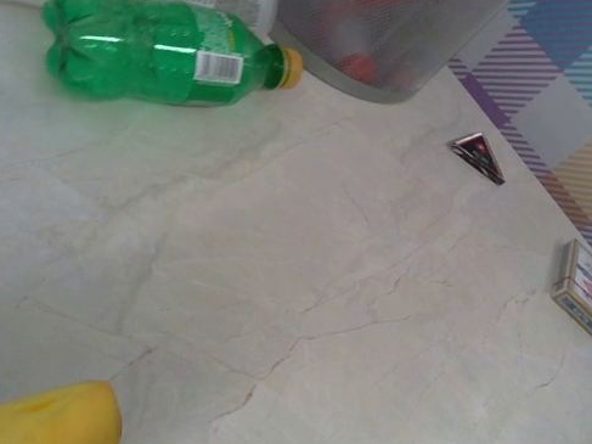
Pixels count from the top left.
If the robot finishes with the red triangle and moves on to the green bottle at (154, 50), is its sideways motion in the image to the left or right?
left
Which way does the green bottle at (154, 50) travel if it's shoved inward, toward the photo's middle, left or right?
right
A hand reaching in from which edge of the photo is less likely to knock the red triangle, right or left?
left
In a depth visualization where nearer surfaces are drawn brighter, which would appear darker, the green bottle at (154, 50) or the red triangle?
the red triangle
